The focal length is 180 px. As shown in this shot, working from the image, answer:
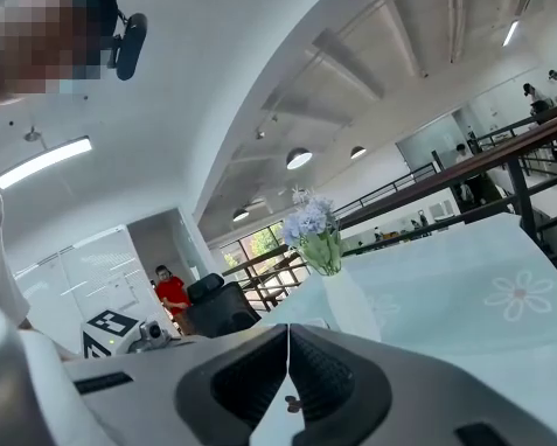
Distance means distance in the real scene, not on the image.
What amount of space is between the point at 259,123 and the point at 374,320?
3.893 metres

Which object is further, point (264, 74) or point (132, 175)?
point (132, 175)

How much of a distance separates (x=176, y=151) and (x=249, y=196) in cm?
299.0

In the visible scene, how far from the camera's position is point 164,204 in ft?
8.707

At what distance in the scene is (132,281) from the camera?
206.7 cm

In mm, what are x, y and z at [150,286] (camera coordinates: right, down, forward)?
(-1892, 901, 2182)

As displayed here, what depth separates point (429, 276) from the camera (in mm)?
414

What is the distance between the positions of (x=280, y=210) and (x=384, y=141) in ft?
13.034

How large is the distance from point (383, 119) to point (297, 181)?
342.9 cm

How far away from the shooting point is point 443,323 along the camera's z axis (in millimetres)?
245

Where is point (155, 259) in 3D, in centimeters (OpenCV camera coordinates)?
(-297.0, 84.9, 375.3)

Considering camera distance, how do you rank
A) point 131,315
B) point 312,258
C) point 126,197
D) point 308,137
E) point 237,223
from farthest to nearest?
1. point 237,223
2. point 308,137
3. point 126,197
4. point 131,315
5. point 312,258

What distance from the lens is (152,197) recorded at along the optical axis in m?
2.574

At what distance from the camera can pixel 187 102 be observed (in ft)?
6.688

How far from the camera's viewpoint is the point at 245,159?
417.2 centimetres

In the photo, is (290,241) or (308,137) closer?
(290,241)

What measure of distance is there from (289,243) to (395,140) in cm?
588.2

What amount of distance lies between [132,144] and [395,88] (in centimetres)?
646.2

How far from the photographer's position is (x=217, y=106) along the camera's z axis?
5.173ft

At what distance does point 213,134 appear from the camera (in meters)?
1.775

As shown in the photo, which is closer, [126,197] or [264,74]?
[264,74]

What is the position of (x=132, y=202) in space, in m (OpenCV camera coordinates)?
(-2.318, -0.353, 2.377)

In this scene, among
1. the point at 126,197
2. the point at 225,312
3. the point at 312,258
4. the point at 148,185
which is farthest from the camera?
the point at 148,185
